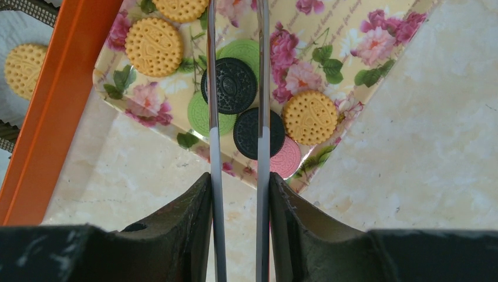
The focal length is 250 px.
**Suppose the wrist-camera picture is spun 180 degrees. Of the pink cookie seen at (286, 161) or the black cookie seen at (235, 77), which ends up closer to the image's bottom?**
the black cookie

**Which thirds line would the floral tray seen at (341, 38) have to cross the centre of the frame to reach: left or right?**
left

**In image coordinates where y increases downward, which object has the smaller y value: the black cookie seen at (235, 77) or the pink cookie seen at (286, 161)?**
the black cookie

